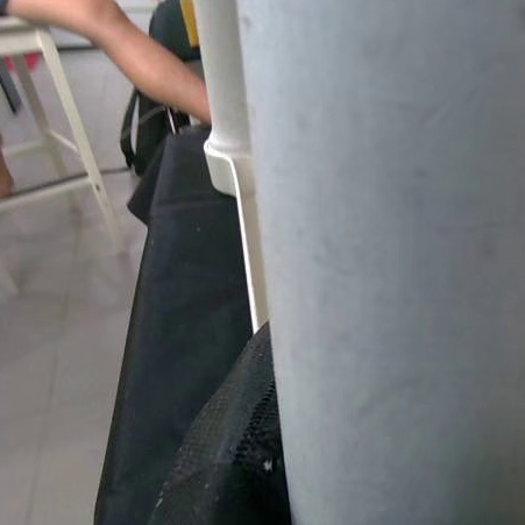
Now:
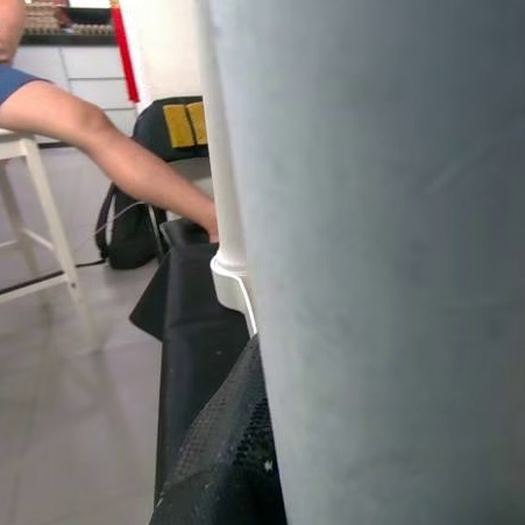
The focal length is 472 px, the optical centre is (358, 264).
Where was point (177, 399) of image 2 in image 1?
[164, 272]
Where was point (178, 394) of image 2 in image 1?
[165, 267]
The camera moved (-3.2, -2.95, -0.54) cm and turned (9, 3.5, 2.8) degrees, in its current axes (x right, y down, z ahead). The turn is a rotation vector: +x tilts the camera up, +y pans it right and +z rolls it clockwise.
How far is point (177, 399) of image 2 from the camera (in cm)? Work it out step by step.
In image 1: (164, 272)
Lens distortion: small
With the camera's turn undone = (164, 272) rotated by (-9, -3.5, -2.8) degrees = (128, 359)
Parallax in x = 128 - 177 = -49 px
Pixels from centre = 128 - 358 = -230 px
Depth = (focal length * move right - pixels from centre * move ahead) / parallax = (472 * (-3.2) - (-230) * (-0.54)) / (-49) = (-1510.4 - 124.2) / (-49) = -1634.6 / (-49) = 33.4 cm
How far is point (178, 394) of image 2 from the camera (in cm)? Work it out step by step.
In image 1: (165, 267)
Lens distortion: small
With the camera's turn undone = (165, 267) rotated by (-9, -3.5, -2.8) degrees = (129, 354)
Parallax in x = 129 - 178 = -49 px
Pixels from centre = 129 - 358 = -229 px
Depth = (focal length * move right - pixels from centre * move ahead) / parallax = (472 * (-3.2) - (-229) * (-0.54)) / (-49) = (-1510.4 - 123.66) / (-49) = -1634.06 / (-49) = 33.3 cm
